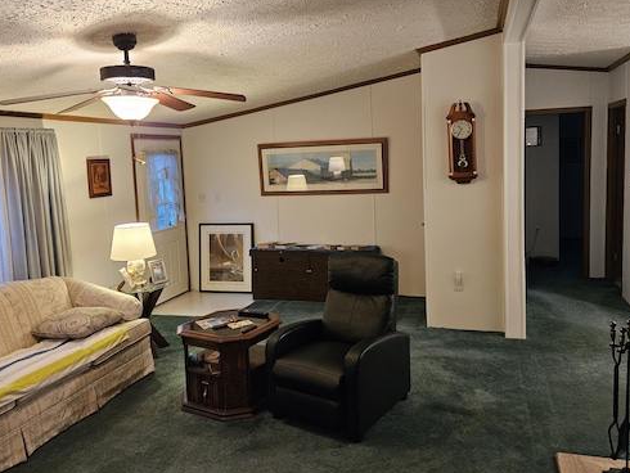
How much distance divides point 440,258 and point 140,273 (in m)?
2.65

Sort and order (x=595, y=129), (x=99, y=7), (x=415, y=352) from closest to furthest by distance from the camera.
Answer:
(x=99, y=7)
(x=415, y=352)
(x=595, y=129)

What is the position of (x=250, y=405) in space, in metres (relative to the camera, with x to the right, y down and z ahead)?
(-0.42, 1.08, 3.58)

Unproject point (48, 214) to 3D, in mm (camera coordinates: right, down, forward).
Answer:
(-2244, -192, 4639)

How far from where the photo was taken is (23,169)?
14.5 ft

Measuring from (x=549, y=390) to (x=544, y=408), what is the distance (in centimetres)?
27

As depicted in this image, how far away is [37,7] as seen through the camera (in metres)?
2.35

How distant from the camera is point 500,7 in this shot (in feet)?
12.2

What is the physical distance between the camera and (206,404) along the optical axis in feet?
11.9

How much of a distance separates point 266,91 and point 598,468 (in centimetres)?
427

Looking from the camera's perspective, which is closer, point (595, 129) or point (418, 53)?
point (418, 53)

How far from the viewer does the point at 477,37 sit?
449cm

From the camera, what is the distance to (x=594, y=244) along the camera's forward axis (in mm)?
6260

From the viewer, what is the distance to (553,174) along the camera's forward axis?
23.9 ft

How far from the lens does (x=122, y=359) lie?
400 centimetres

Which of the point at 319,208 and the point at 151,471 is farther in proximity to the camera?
the point at 319,208

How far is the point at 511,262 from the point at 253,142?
3.40 meters

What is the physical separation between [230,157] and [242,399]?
3.77 meters

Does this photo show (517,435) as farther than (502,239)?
No

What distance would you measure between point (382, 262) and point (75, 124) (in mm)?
3280

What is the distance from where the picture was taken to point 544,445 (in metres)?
3.05

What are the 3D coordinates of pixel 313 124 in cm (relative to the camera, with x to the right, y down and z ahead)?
(-2, -131, 631)

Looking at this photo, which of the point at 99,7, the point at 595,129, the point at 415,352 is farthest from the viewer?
the point at 595,129
